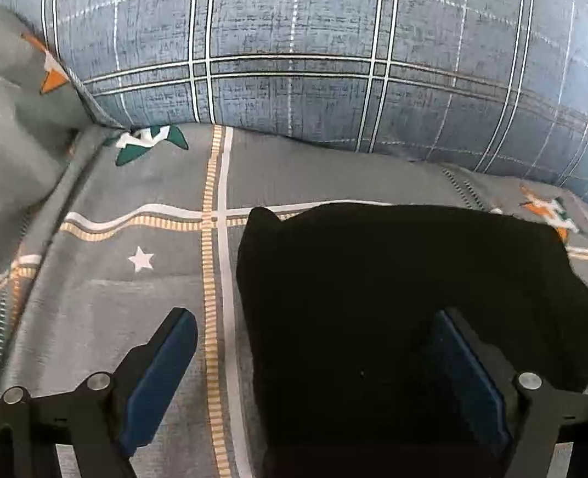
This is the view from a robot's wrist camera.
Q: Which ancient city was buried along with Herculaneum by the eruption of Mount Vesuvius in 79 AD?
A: Pompeii
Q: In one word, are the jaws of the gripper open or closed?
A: Open
Q: Which is farther away in this picture, pixel 459,358 or pixel 33,147?
A: Pixel 33,147.
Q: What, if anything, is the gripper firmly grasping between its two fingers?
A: The gripper does not appear to be firmly grasping anything, although its right finger is over the black cloth.
Q: Is it more than 76 millimetres from the camera to the grey patterned bedsheet at 111,299? Yes or no?
A: Yes.
Q: Need depth of the large blue plaid pillow at 357,25 from the camera. A rough figure will do. Say it as you would aloud.
A: Two hundred forty-two millimetres.
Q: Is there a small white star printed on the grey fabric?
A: Yes, there is.
